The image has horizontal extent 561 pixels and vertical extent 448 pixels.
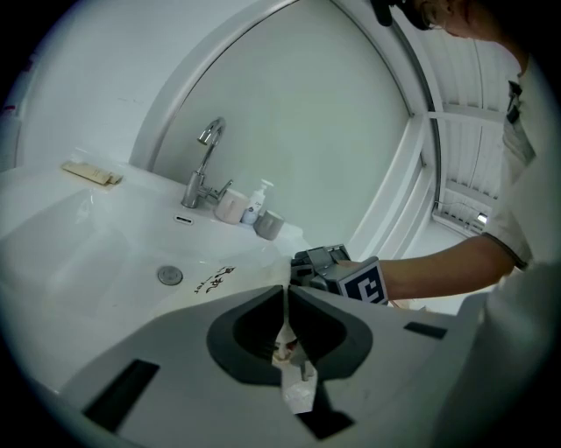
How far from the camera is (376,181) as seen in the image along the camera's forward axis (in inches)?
41.00

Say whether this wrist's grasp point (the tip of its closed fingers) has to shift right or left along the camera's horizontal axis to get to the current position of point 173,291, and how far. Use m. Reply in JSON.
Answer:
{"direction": "left", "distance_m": 0.275}

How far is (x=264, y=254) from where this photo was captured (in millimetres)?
452

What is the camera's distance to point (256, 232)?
18.41 inches

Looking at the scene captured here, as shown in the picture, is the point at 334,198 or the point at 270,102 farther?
the point at 334,198

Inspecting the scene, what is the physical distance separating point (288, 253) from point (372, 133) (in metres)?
1.13

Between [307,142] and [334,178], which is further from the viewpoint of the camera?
[334,178]

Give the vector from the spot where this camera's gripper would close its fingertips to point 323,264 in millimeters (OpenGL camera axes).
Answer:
(46, -2, -56)

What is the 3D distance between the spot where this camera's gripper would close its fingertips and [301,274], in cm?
7.3

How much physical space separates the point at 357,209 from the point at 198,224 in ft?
3.77

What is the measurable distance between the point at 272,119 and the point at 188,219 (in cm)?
56.3

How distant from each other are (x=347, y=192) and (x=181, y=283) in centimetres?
106.2

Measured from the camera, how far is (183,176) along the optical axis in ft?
1.55

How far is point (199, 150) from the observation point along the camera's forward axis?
0.46 m

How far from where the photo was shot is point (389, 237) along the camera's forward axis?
123.4 cm

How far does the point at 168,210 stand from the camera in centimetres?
29.6

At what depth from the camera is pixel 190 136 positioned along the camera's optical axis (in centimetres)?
42.2

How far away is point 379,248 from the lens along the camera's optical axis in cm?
121.2

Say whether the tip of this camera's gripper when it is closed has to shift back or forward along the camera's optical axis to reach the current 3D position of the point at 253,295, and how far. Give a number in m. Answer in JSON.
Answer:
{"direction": "back", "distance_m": 0.026}

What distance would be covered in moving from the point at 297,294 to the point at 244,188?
59.9cm

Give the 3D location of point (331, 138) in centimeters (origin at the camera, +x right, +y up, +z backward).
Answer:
(29.4, 50.9, -69.1)

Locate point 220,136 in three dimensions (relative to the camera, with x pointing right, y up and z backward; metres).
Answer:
(-0.169, 0.233, -0.300)

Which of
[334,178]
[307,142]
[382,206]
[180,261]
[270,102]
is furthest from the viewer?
[382,206]

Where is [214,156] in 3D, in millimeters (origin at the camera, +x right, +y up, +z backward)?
(-295, 288, -497)

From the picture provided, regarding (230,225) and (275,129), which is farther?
(275,129)

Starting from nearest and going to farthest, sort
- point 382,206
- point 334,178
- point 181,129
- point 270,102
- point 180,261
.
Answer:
point 180,261, point 181,129, point 270,102, point 334,178, point 382,206

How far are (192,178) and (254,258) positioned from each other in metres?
0.32
